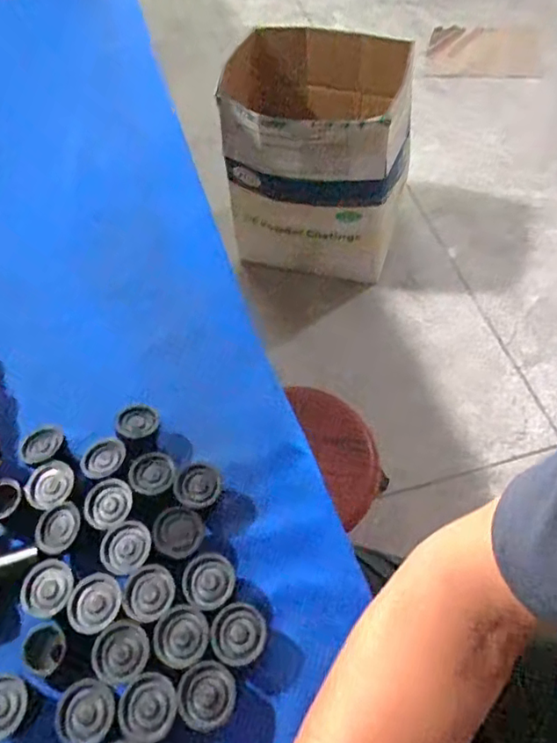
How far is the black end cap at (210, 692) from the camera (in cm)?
36.0
